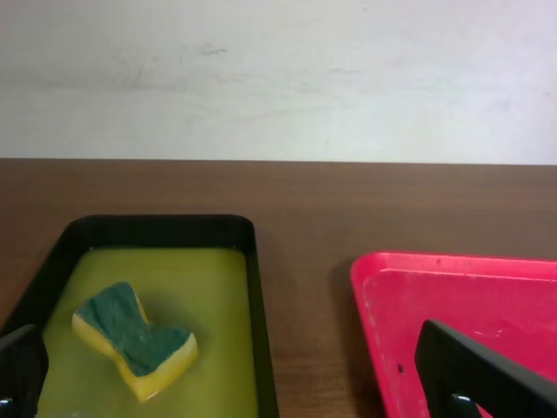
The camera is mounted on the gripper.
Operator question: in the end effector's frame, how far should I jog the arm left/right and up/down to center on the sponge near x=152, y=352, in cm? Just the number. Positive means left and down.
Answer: [5.6, 13.1]
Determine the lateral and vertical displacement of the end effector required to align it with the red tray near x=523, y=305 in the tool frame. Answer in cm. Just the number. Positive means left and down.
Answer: [-26.4, 15.6]
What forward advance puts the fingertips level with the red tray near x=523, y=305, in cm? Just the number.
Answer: 19.7
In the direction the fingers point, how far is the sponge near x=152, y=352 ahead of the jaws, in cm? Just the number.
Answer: 12.0
